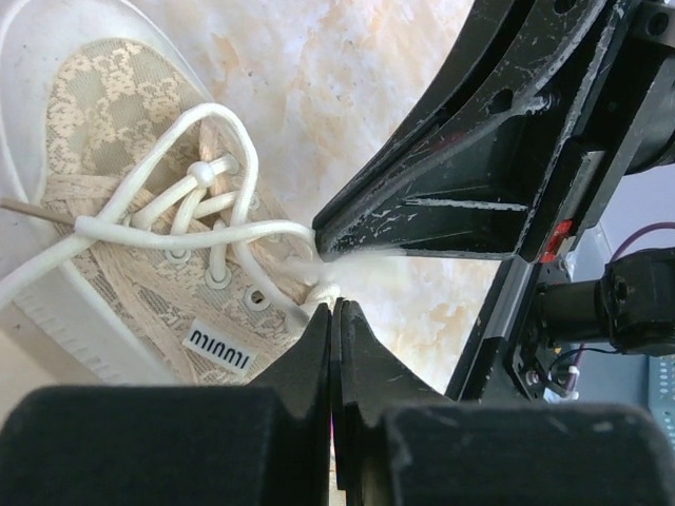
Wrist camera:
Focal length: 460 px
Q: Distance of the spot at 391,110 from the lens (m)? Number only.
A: 0.36
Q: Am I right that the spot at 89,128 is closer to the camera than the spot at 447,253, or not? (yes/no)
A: Yes
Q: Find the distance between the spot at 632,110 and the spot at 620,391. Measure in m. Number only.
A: 0.64
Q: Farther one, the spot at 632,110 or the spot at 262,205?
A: spot at 262,205
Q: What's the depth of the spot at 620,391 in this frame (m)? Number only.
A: 0.65
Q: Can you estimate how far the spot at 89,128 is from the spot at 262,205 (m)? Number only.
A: 0.07
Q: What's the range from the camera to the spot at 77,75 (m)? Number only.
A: 0.14
